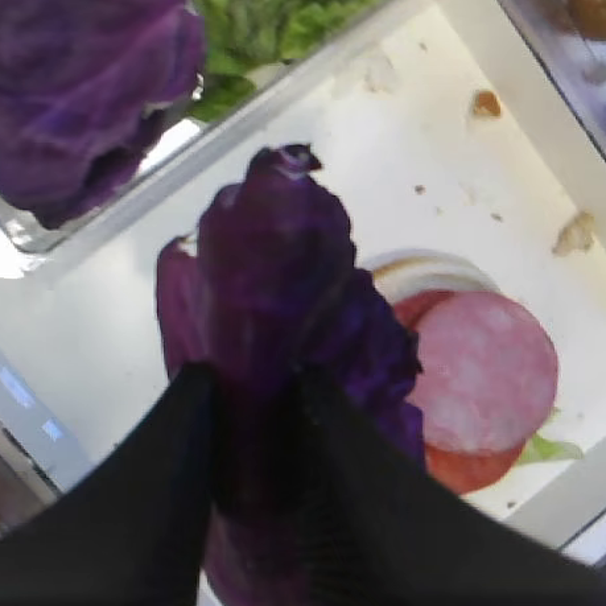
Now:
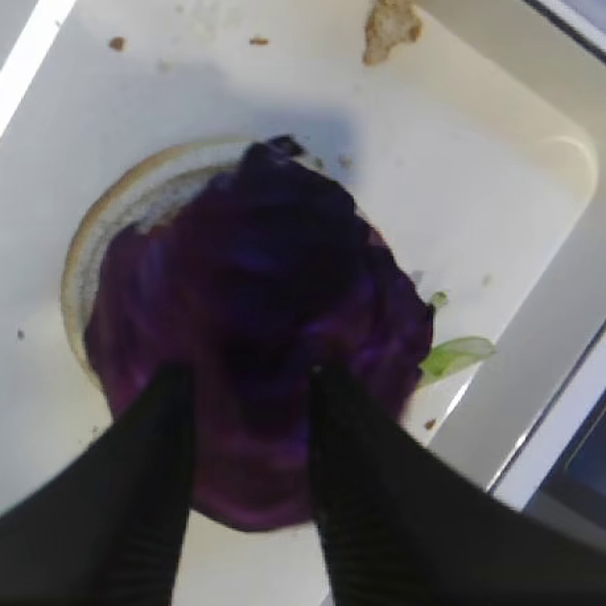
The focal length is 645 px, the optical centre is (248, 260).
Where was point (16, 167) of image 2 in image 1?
hidden
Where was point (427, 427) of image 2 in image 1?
[508, 505]
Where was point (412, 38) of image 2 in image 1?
[585, 249]
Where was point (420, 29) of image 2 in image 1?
[591, 246]
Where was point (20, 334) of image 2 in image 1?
hidden
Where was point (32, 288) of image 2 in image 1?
hidden
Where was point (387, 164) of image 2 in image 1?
[545, 316]
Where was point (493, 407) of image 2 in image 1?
[564, 502]
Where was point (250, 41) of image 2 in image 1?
[491, 214]
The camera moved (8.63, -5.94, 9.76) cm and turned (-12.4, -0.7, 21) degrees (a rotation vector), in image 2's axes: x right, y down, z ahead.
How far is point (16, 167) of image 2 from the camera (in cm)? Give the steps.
Same point in image 1: hidden, so can't triangulate
Depth by eye ≈ 17.2 cm
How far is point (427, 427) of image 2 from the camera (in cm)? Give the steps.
Same point in image 1: (508, 505)
Lens distortion: small
Without the rotation = (508, 505) rotated by (12.4, 0.7, -21) degrees = (550, 254)
Parallax in y = 254 − 427 = -173 px
Pixels from centre = 254 − 260 = -6 px
Depth = (focal length × move down − pixels from centre × move ahead) / parallax = (645 × (-5.94) − (-6) × 9.76) / (-173) = (-3831.3 − (-58.56)) / (-173) = -3772.74 / (-173) = 21.8 cm
